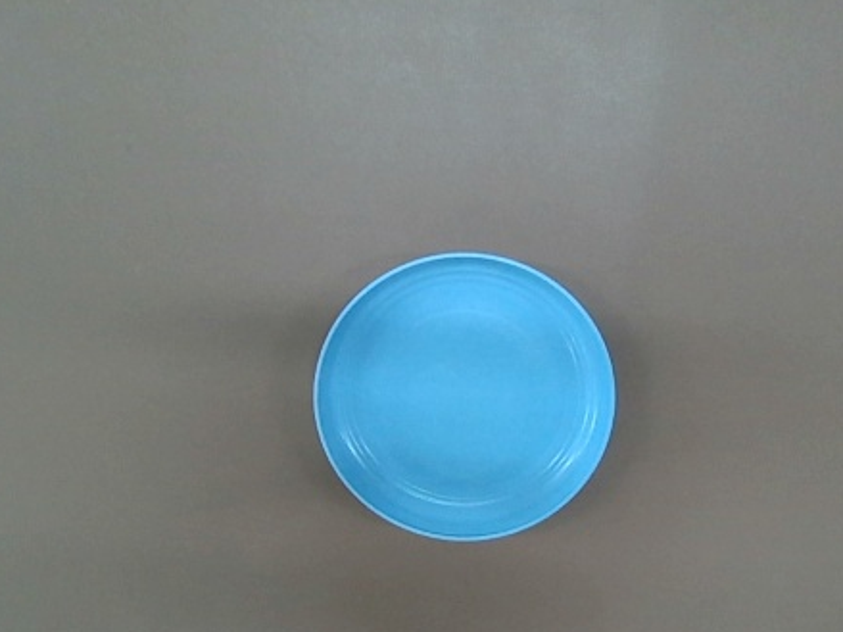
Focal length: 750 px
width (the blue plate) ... 19.6 cm
